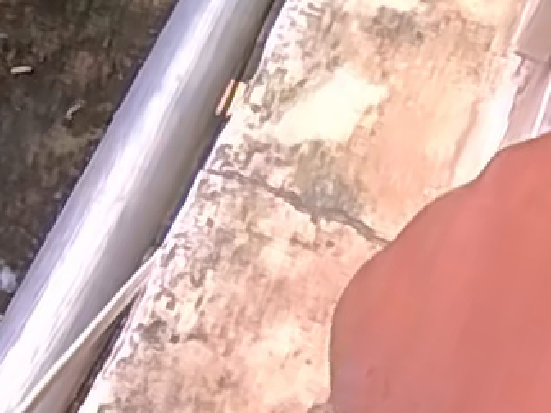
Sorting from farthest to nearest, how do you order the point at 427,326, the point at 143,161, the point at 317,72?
the point at 143,161 → the point at 317,72 → the point at 427,326

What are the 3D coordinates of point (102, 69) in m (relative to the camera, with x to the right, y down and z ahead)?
(-0.273, -0.216, 1.432)

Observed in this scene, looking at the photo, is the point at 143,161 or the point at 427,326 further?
the point at 143,161

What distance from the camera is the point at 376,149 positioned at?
12.28 inches

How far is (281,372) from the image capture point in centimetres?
28.1

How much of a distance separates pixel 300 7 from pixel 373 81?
1.87 inches

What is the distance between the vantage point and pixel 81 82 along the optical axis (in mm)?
1426

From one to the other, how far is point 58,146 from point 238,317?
1.146m

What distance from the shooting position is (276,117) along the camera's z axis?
32.6cm

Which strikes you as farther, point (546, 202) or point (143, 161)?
point (143, 161)

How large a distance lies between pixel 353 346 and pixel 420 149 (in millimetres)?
160

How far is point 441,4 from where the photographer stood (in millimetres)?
336

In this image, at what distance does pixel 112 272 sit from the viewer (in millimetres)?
565

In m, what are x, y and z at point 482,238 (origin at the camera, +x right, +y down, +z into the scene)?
(0.033, 0.005, 0.149)

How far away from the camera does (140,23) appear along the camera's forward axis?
149.3 cm

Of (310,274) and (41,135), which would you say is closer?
(310,274)

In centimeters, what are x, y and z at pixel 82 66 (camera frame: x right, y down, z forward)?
(-30.5, -22.2, 143.8)

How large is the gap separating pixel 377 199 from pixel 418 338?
0.524 feet

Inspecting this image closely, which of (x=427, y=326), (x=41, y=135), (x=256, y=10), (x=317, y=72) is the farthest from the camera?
(x=41, y=135)

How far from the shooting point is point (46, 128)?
54.83 inches

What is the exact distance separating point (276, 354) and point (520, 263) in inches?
6.00

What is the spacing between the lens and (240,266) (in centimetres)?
30.0
